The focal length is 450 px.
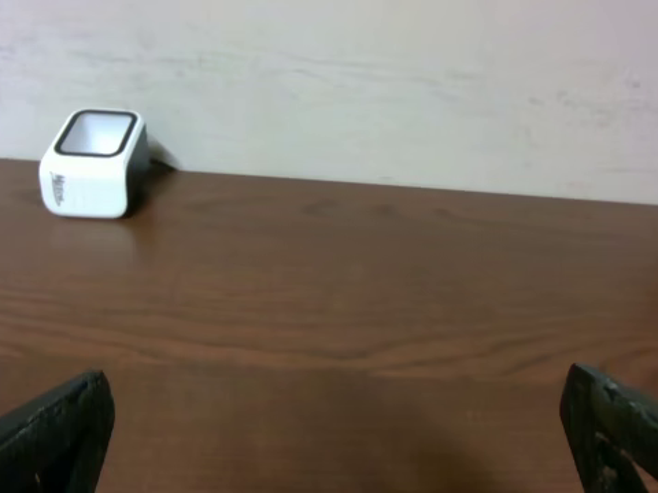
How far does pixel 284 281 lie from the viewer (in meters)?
0.40

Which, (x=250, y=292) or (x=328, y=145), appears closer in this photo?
(x=250, y=292)

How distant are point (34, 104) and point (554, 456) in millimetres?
658

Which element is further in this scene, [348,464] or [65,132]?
[65,132]

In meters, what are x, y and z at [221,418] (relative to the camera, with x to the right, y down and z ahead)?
(-0.067, 0.107, 0.277)

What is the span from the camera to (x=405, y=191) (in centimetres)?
59.3

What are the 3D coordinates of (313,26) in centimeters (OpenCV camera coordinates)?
(-1.8, -25.2, 50.7)

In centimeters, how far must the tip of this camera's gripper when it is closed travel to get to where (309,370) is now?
22.7

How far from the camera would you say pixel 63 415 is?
3.10 inches

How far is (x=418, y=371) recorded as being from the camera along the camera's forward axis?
322 mm

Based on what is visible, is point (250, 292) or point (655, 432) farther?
point (250, 292)

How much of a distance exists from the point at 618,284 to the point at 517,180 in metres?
0.21

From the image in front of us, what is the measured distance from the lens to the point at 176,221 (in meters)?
0.48

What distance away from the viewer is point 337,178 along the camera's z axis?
0.60 metres

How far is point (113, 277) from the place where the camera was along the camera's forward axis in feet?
1.28

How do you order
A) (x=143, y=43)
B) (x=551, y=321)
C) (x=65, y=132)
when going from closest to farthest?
(x=551, y=321)
(x=65, y=132)
(x=143, y=43)

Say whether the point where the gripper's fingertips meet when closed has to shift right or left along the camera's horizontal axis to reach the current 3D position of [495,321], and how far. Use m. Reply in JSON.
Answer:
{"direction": "right", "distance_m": 0.141}

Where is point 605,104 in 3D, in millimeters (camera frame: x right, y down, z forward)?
(344, -177, 548)

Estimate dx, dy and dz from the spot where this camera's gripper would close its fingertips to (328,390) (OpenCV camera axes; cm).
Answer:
(0.0, 6.3, 20.6)

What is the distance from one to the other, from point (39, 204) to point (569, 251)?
0.59 meters

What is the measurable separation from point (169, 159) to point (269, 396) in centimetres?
40.4

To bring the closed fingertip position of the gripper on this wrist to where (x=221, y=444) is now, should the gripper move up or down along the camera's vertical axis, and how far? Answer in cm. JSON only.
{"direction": "down", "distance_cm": 8.2}

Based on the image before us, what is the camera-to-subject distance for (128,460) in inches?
9.79

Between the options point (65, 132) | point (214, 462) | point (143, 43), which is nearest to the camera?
point (214, 462)

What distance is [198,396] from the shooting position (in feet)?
0.95

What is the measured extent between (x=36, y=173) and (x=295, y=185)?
0.33 m

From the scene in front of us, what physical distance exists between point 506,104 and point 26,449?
588mm
